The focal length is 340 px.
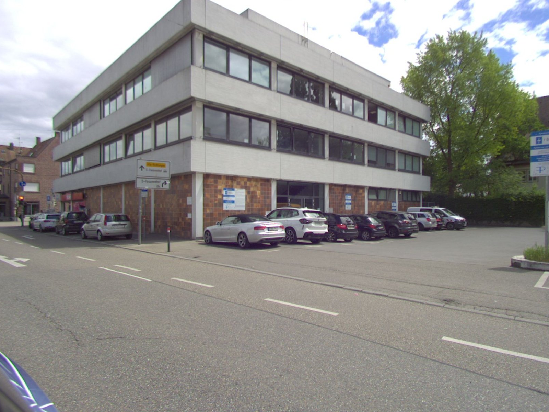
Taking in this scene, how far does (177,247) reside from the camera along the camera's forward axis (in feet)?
50.5

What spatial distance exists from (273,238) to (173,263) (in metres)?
4.37

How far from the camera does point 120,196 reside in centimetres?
2621

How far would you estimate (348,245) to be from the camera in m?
16.1

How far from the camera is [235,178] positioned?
1964 cm

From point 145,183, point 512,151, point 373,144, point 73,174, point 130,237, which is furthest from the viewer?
point 512,151

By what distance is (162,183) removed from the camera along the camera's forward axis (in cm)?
1630

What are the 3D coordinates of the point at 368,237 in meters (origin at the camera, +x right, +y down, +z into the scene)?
(5.51, 1.79, 19.84)

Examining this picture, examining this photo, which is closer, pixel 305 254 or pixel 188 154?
pixel 305 254

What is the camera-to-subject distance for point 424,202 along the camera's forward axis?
128ft

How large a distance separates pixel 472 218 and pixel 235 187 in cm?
2878

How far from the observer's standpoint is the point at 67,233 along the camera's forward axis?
23.4 m

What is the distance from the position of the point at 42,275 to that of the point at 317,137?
66.5 ft

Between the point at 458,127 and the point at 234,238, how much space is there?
3505 cm

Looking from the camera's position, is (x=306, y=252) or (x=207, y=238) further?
(x=207, y=238)

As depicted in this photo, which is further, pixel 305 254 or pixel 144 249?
pixel 144 249

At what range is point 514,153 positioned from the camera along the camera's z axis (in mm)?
45298

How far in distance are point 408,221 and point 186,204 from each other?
13116mm

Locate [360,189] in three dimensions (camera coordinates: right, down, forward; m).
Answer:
(7.12, -1.36, 27.96)

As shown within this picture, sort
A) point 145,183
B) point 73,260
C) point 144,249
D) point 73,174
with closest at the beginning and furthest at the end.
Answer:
point 73,260, point 144,249, point 145,183, point 73,174

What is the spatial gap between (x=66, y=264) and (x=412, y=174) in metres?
31.8

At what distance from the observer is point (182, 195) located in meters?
18.9

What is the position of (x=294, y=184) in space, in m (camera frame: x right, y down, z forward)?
(1.49, -1.53, 24.49)
